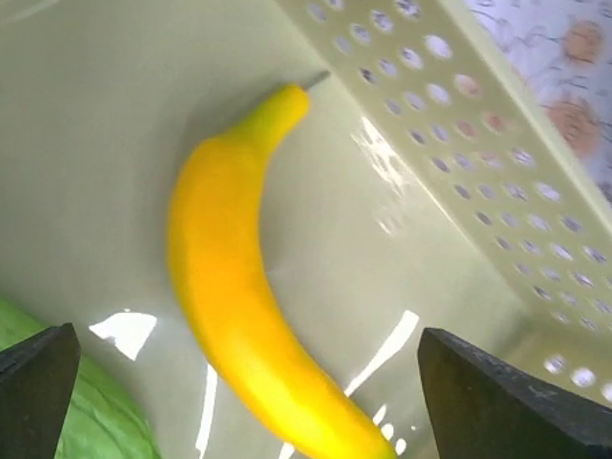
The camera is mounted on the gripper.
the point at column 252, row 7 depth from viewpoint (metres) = 0.229
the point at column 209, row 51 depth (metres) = 0.226
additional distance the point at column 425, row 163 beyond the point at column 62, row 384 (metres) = 0.110
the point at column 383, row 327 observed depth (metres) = 0.258
